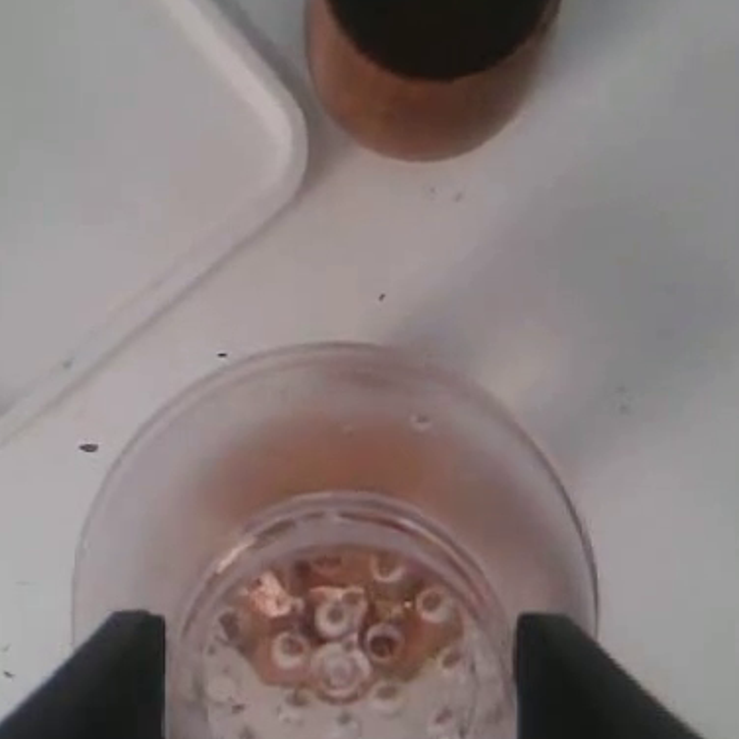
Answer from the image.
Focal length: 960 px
- For the wooden cup, what's the left/right correction for the gripper?
- right 22 mm
- how far in front of the tool tip is the wooden cup, along the approach
- about 174 mm
- Up or down from the gripper's aim in the wrist cam: how far to the wooden cup?
- up 54 mm
